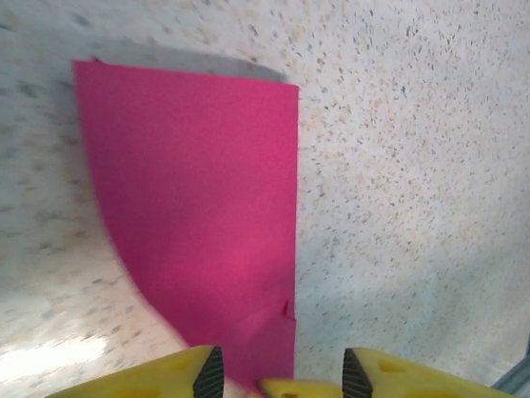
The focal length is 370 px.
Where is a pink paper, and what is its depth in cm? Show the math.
Location: (192, 152)
Edges: (183, 336), (185, 74)
Apparent span = sqrt((185 - 183)**2 + (336 - 74)**2) = 262 px
Actual span ~ 10.1 cm
Depth = focal length * actual span / apparent span = 370 * 10.1 / 262 = 14.3 cm
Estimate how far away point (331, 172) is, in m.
0.19
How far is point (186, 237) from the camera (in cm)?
14.2
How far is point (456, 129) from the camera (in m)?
0.27
